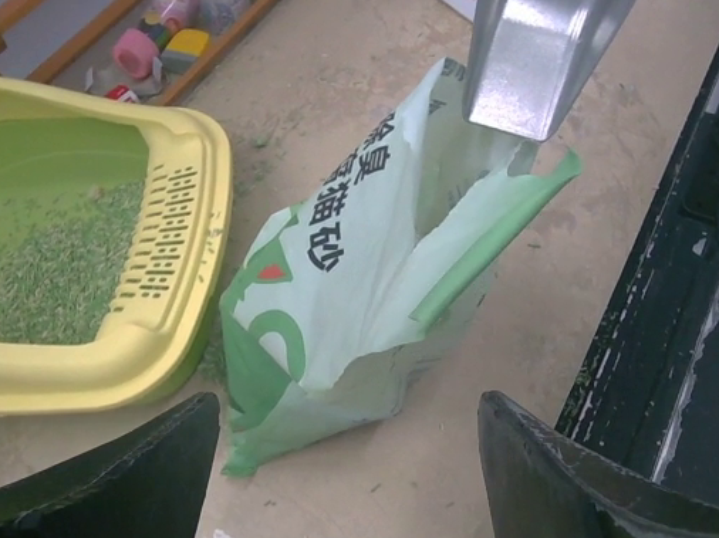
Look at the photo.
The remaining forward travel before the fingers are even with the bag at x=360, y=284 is 4.6 inches.
